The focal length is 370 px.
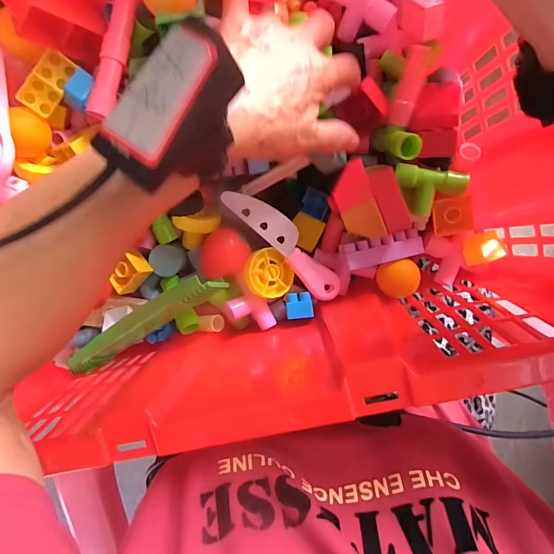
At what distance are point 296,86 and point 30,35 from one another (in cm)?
19.4

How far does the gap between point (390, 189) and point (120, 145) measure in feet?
0.651

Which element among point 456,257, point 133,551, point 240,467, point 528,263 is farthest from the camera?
point 456,257

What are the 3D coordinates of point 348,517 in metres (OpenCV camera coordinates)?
(0.045, 0.150, 0.234)

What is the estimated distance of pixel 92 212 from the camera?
192 mm

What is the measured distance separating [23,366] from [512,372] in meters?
0.262

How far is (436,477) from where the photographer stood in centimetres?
23.4

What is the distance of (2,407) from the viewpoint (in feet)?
0.670

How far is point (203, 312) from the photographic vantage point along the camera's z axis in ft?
1.126

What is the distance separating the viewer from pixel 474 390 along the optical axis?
0.203 meters

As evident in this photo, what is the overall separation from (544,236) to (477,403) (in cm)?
23.2

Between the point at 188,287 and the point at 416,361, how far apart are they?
6.73 inches

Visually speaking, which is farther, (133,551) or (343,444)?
(343,444)

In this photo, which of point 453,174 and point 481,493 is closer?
point 481,493

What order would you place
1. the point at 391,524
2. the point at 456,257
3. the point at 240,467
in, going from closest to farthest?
the point at 391,524, the point at 240,467, the point at 456,257

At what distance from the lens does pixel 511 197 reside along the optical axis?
29.4cm

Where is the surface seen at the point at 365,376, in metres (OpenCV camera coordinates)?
(0.050, 0.056, 0.212)

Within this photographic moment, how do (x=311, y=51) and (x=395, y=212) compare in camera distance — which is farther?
(x=395, y=212)

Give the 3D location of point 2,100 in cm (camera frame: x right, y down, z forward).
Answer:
(-19.6, -12.6, 26.8)

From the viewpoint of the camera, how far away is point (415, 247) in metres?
0.324

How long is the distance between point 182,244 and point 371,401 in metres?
0.222

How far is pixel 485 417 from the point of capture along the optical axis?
1.392ft

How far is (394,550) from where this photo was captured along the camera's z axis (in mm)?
211
